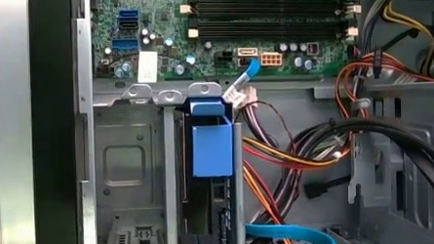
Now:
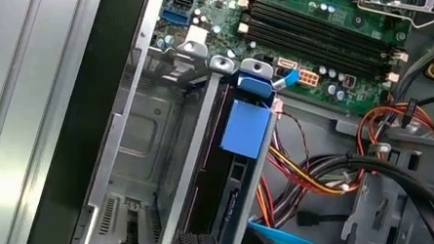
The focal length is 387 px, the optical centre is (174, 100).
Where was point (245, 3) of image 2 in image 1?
[187, 9]
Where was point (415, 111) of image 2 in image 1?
[383, 58]
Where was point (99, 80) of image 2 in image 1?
[55, 157]
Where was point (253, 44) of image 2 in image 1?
[208, 44]
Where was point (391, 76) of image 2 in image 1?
[351, 31]
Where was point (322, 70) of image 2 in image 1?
[283, 47]
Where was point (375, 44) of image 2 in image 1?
[327, 4]
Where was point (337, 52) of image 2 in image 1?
[292, 24]
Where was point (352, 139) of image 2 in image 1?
[333, 101]
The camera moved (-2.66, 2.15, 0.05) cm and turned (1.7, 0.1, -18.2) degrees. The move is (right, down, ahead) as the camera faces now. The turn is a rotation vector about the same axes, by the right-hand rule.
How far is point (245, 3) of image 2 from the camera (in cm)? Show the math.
Match in image 1: (187, 9)
Lens distortion: small
Without the rotation = (187, 9) rotated by (-1.7, -0.1, 18.2) degrees = (212, 29)
Disparity in x = 212 − 245 = -33 px
Pixels from centre = 212 − 174 = 38 px
Depth = (focal length × move right − pixels from centre × move ahead) / disparity = (387 × (-2.66) − 38 × 0.05) / (-33) = (-1029.42 − 1.9) / (-33) = -1031.32 / (-33) = 31.3 cm
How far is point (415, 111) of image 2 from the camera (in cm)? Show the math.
Match in image 1: (383, 58)
Lens distortion: small
Without the rotation = (383, 58) rotated by (-1.7, -0.1, 18.2) degrees = (383, 137)
Disparity in x = 383 − 415 = -32 px
Pixels from centre = 383 − 174 = 209 px
Depth = (focal length × move right − pixels from centre × move ahead) / disparity = (387 × (-2.66) − 209 × 0.05) / (-32) = (-1029.42 − 10.45) / (-32) = -1039.87 / (-32) = 32.5 cm
